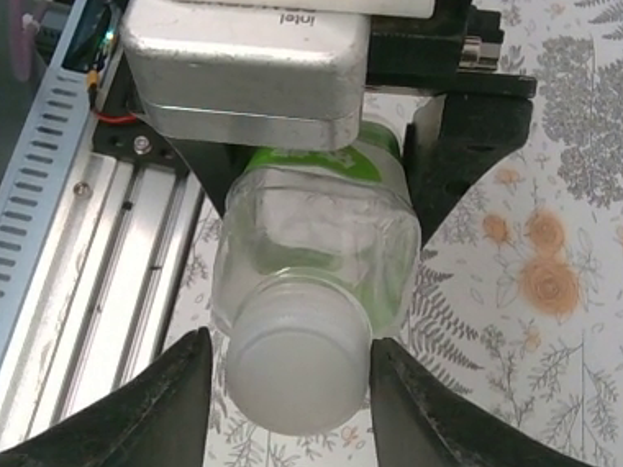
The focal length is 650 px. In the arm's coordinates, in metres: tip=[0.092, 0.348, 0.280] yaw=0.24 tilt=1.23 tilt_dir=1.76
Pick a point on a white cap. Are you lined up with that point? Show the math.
White cap: at (299, 348)
Going straight down, the gripper lands at: (289, 350)
Offset right in the image ≈ 0.000 m
Offset up in the image ≈ -0.002 m
Image right, in the arm's axes = (cos(yaw), sin(yaw)) = (cos(0.24), sin(0.24)) = (0.971, 0.238)
Image up, in the arm's axes = (-sin(yaw), cos(yaw)) = (-0.238, 0.971)
Move = offset right × image right + offset up × image up = 0.000 × (0.971, 0.238) + (-0.002) × (-0.238, 0.971) = (0.000, -0.002) m
Goal = tip + move = (0.092, 0.348) + (0.000, -0.002) = (0.092, 0.346) m
Distance to move = √(0.000² + (-0.002)²) = 0.002 m
Lined up (within 0.02 m)? 0.002 < 0.02, so yes
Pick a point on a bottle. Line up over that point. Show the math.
Bottle: at (320, 230)
Going straight down, the gripper lands at: (289, 350)
Offset right in the image ≈ 0.010 m
Offset up in the image ≈ 0.035 m
Image right, in the arm's axes = (cos(yaw), sin(yaw)) = (cos(0.24), sin(0.24)) = (0.971, 0.238)
Image up, in the arm's axes = (-sin(yaw), cos(yaw)) = (-0.238, 0.971)
Move = offset right × image right + offset up × image up = 0.010 × (0.971, 0.238) + 0.035 × (-0.238, 0.971) = (0.001, 0.036) m
Goal = tip + move = (0.092, 0.348) + (0.001, 0.036) = (0.093, 0.384) m
Distance to move = √(0.001² + 0.036²) = 0.036 m
Lined up to begin with (within 0.02 m)? 0.036 ≥ 0.02, so no
